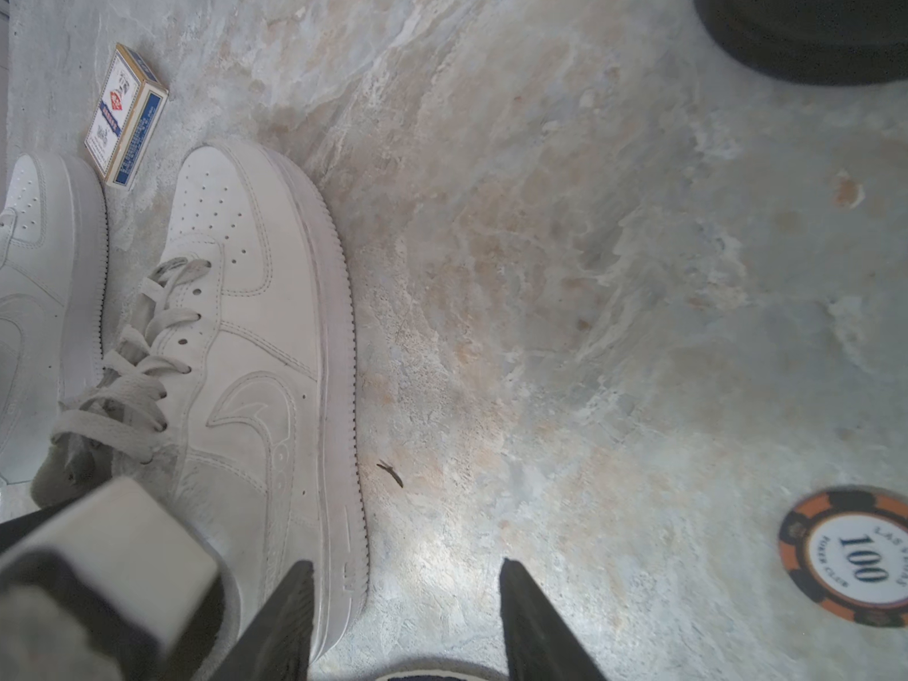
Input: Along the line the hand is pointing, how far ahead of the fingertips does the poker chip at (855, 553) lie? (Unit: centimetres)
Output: 2.5 centimetres.
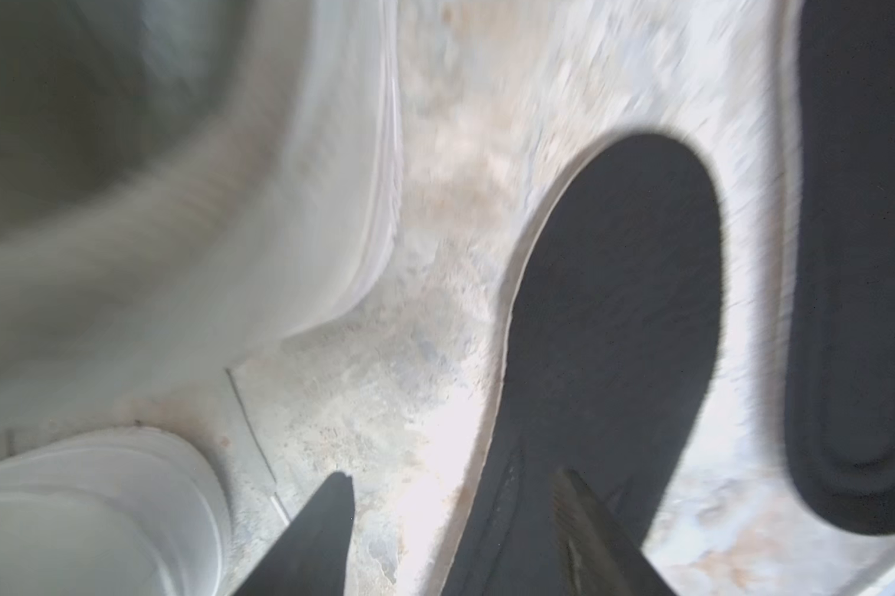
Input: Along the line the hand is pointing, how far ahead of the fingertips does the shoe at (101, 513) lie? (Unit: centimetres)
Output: 1.4 centimetres.
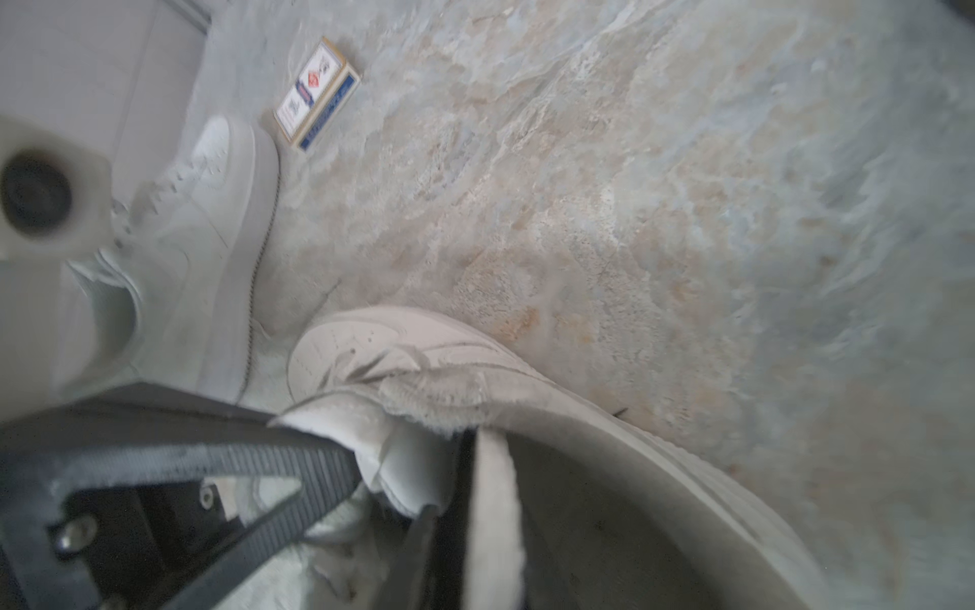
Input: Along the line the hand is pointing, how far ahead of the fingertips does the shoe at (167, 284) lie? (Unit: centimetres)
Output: 19.3 centimetres.
